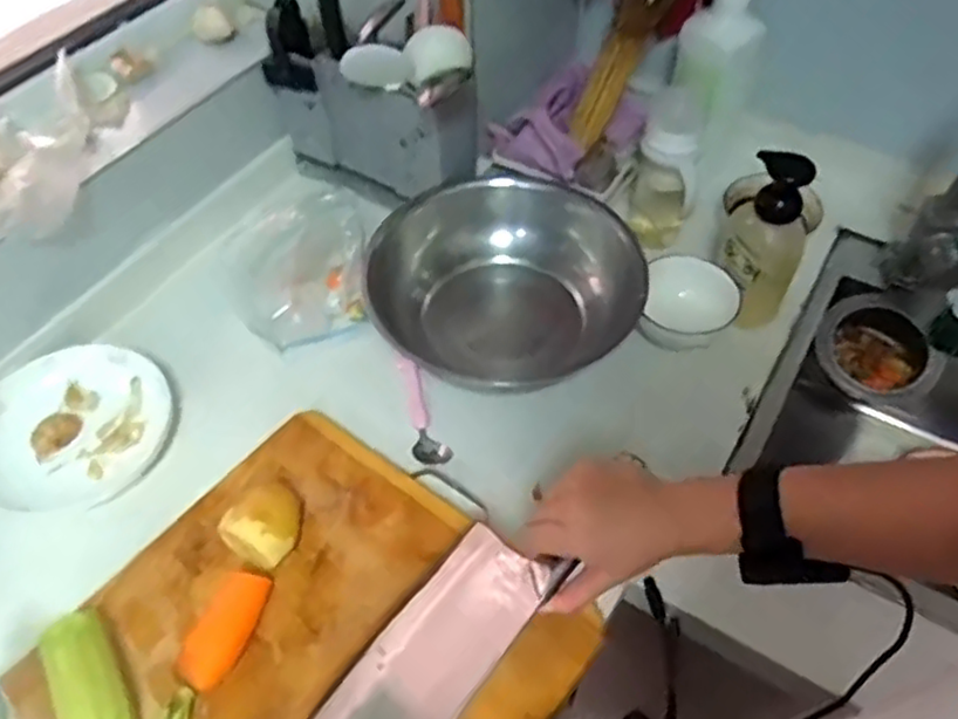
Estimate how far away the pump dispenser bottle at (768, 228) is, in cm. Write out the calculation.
Opposite edges: (813, 163), (735, 324)
Real span ≈ 18.6 cm
Span in the image = √((813 − 735)² + (324 − 163)²) = 179 px
Focal length ≈ 770 px
Depth = focal length × real span ÷ span in the image = 770 × 18.6 ÷ 179 = 80.0 cm
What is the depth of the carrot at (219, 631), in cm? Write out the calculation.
Opposite edges: (263, 575), (189, 685)
Real span ≈ 10.6 cm
Span in the image = √((263 − 189)² + (685 − 575)²) = 133 px
Depth = focal length × real span ÷ span in the image = 770 × 10.6 ÷ 133 = 61.4 cm
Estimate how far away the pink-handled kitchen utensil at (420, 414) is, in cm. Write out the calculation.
Opposite edges: (398, 358), (441, 465)
Real span ≈ 11.9 cm
Span in the image = √((441 − 398)² + (465 − 358)²) = 115 px
Depth = focal length × real span ÷ span in the image = 770 × 11.9 ÷ 115 = 79.7 cm
